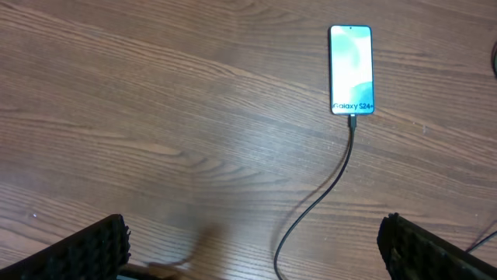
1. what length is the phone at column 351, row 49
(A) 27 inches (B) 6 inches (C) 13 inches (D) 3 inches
B
